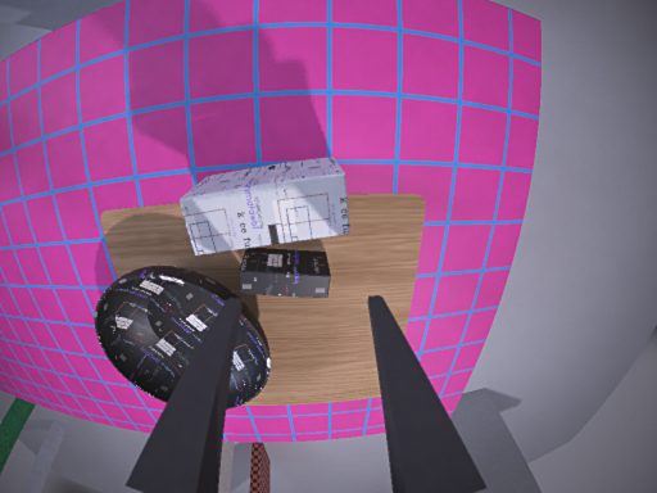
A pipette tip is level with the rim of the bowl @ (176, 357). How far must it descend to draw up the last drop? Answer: 4.2 cm
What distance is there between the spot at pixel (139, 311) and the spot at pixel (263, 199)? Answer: 18.2 cm
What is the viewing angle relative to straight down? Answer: 26°
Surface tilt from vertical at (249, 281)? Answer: 90°
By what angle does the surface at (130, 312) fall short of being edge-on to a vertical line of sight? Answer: 56°
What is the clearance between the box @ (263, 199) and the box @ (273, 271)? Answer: 2.5 cm
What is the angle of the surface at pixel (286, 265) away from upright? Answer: 0°
